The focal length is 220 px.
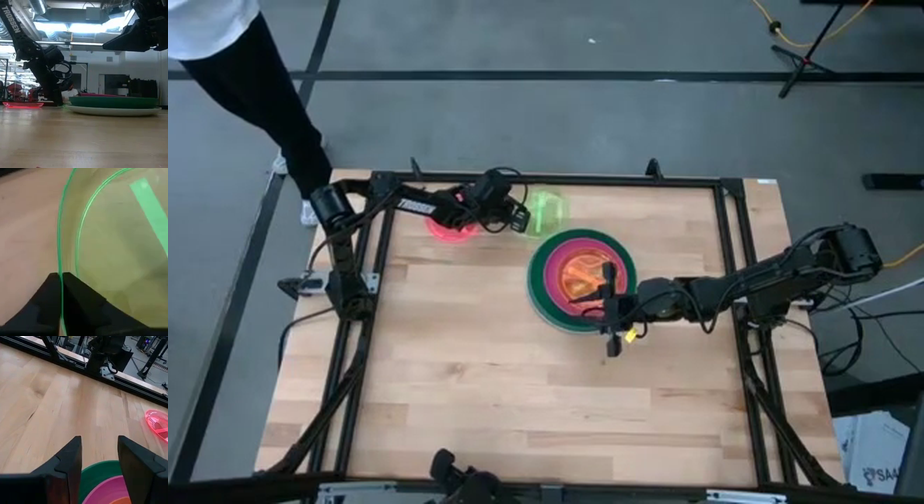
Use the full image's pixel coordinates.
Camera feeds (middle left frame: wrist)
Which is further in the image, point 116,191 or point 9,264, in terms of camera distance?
point 116,191

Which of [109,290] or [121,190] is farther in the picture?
[121,190]

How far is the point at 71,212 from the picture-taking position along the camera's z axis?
0.451ft

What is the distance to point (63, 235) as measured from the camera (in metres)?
0.131

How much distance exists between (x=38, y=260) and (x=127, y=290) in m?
0.054

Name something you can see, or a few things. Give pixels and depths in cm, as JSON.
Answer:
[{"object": "neon green translucent plate", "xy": [158, 241], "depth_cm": 15.0}]

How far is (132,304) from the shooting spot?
13.1 cm

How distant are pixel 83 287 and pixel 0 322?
0.161 feet

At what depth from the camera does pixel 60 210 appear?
13.3cm

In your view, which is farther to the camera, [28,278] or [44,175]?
[44,175]

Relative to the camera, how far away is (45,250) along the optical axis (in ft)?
0.408

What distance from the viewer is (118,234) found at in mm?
143

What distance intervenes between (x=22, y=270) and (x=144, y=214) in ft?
0.290

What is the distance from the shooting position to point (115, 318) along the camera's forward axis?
0.066 metres

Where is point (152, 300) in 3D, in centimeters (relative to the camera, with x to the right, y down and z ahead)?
(3.8, 2.7, 13.6)

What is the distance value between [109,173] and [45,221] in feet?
0.198

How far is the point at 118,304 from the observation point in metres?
0.129

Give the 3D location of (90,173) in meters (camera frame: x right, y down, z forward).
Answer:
(0.004, -0.054, 0.151)
